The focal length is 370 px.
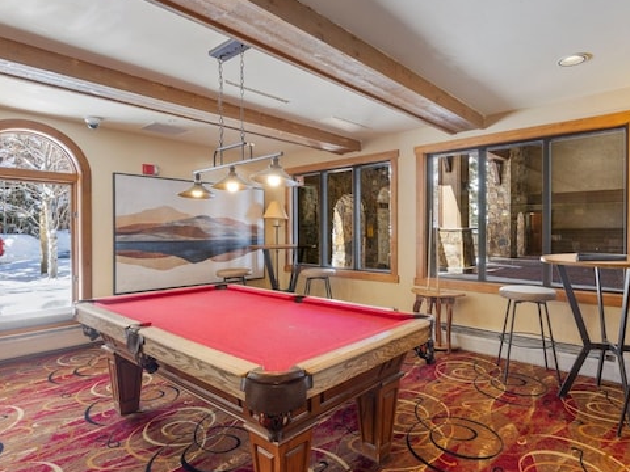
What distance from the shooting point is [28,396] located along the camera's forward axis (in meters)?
3.35

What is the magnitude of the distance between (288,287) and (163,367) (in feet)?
13.8

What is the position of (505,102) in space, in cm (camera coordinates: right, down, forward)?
(199, -138, 366)

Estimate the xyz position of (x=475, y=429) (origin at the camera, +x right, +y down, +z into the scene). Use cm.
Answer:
(112, 134, 244)

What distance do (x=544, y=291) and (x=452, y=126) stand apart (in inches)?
80.3

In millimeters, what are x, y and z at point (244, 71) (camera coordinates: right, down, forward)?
(-557, -1350, 3124)

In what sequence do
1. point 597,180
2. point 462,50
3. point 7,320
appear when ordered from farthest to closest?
point 597,180
point 7,320
point 462,50

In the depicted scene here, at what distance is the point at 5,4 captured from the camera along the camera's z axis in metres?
2.35

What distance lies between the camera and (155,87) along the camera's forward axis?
3427mm

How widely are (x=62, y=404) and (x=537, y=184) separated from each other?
571 cm

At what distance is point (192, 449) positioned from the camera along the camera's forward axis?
2425 millimetres

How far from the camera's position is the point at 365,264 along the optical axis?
5572mm

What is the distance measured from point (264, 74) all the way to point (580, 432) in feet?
11.8

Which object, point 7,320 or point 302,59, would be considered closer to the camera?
point 302,59

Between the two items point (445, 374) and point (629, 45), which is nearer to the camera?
point (629, 45)

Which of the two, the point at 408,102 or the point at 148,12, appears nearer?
the point at 148,12

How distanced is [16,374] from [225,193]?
3304 mm

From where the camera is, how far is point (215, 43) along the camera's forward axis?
8.79ft

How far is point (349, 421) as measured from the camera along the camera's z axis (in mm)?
2692

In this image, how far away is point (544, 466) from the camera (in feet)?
6.60

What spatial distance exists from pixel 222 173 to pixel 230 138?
38.7 inches

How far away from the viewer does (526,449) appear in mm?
2182

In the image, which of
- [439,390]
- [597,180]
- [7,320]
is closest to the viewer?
[439,390]
